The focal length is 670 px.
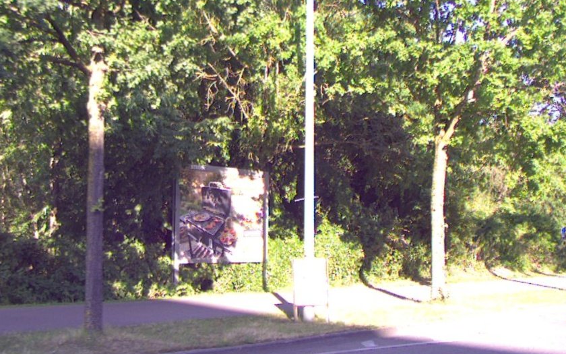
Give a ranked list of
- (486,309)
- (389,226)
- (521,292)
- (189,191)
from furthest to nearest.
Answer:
(389,226) > (521,292) > (189,191) > (486,309)

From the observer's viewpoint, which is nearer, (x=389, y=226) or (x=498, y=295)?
(x=498, y=295)

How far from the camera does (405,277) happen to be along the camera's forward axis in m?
25.4

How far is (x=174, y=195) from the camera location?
19.2 meters

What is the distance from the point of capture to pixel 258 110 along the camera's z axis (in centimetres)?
2015

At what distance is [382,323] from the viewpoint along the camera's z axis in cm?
1225

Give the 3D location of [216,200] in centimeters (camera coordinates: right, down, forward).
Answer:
(-204, 69, 2036)

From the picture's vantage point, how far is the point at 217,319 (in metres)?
12.2

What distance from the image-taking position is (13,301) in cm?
1465

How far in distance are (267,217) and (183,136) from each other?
874cm

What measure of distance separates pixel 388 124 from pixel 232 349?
45.6 feet

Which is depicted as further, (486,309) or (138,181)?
(138,181)

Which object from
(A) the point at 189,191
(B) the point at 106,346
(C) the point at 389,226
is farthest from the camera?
(C) the point at 389,226

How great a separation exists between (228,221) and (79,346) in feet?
41.3

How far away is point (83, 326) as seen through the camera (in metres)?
9.10

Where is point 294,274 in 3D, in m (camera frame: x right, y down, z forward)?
(0.21, 1.81, 13.00)

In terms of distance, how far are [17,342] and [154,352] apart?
6.28ft

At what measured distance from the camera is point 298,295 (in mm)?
13024

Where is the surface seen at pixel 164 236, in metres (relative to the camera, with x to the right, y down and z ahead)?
(-4.06, 1.95, 22.69)

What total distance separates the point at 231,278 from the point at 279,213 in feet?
16.6

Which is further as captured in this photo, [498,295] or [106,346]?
[498,295]

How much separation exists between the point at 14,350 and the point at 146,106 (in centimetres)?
865

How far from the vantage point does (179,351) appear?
334 inches
